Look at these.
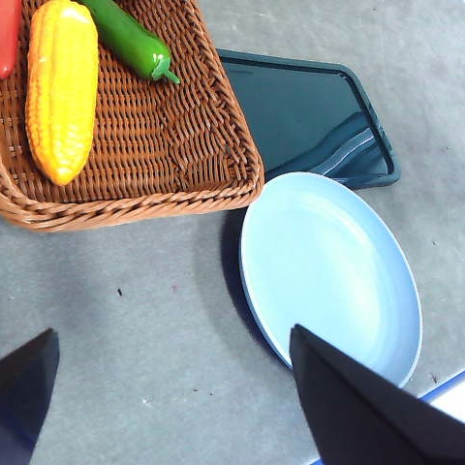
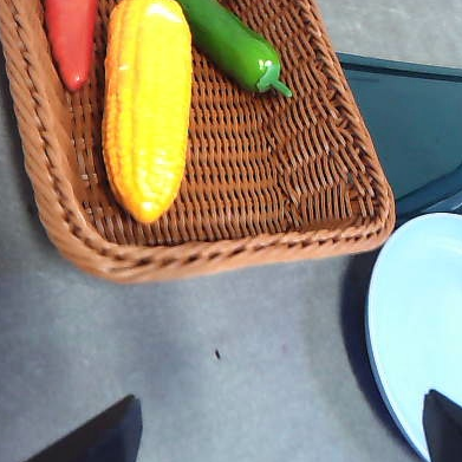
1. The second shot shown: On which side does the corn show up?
left
